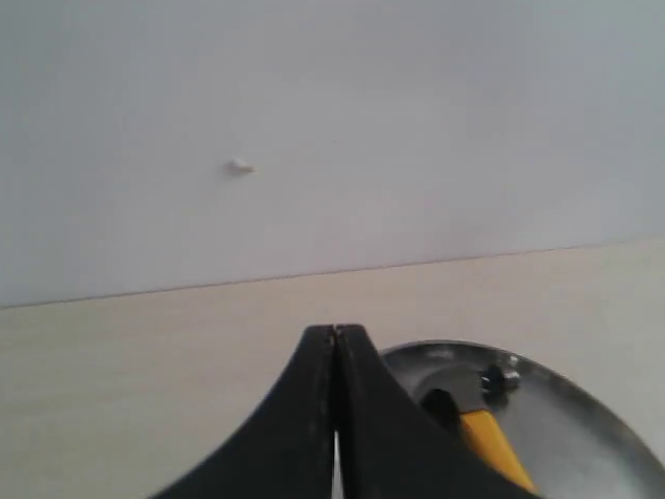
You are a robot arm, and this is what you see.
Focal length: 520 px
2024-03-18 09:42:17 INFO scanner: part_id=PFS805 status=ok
Input: For this image, determine the depth of the spot at (591,66). Roughly is fine.
Output: 440 mm.
Input: How far does the plate at pixel (595,412) lie from the point of view of this shot? Roughly is fine.
Output: 400 mm.
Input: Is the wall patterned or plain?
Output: Plain, without a pattern
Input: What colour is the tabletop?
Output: The tabletop is light beige.
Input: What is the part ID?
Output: PFS805
Input: For my depth test, please say which of the spot at (425,225) and the spot at (225,69) is the farther object.
Output: The spot at (425,225).
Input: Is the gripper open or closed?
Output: The gripper looks closed.
